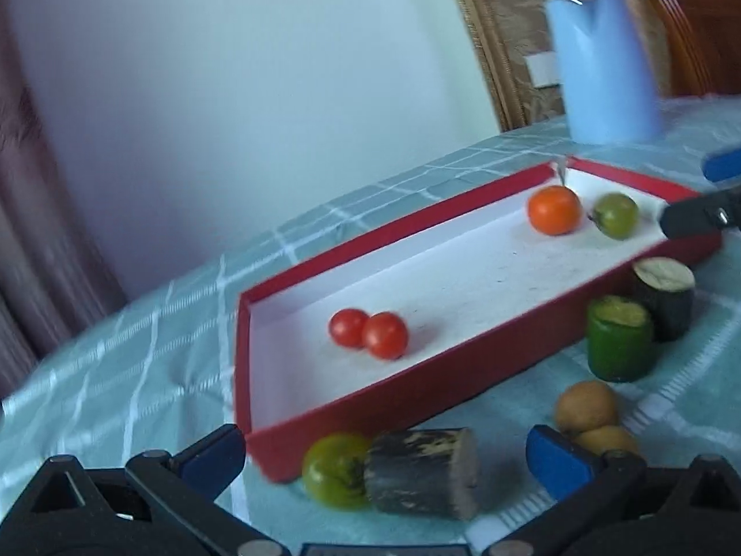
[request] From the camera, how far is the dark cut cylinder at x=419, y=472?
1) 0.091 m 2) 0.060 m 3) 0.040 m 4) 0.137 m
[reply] 4
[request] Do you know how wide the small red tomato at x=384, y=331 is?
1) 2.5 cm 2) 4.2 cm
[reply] 1
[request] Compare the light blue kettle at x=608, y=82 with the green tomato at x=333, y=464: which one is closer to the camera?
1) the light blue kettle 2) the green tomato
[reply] 2
